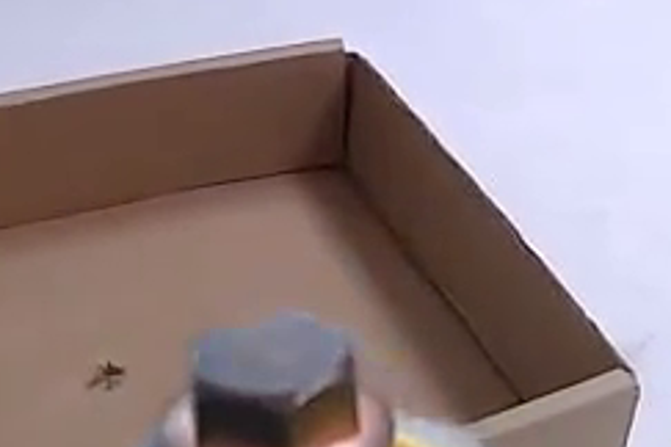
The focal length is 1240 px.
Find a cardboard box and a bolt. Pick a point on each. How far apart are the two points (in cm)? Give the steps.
Cardboard box: at (17, 257), depth ≈ 34.5 cm
Bolt: at (274, 387), depth ≈ 10.7 cm
Offset in the image plane ≈ 8.0 cm
Depth offset = 34.5 − 10.7 = 23.8 cm
Distance = √(offset in the image plane² + depth offset²) = √(8.0² + 23.8²) = 25.1 cm
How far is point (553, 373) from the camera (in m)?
0.295
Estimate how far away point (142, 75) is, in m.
0.349
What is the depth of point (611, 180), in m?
0.402
